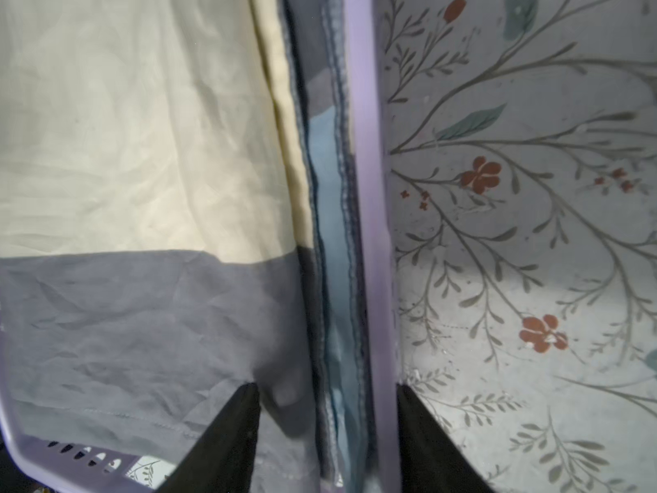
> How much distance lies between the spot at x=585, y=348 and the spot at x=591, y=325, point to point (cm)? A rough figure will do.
Around 1 cm.
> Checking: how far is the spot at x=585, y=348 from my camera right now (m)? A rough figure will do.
Around 0.13 m.
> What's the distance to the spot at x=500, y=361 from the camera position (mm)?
Around 141 mm.
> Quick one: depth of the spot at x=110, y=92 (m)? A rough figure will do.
Around 0.09 m.
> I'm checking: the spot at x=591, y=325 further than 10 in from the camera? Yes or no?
No.
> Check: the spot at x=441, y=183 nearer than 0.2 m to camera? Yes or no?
Yes.
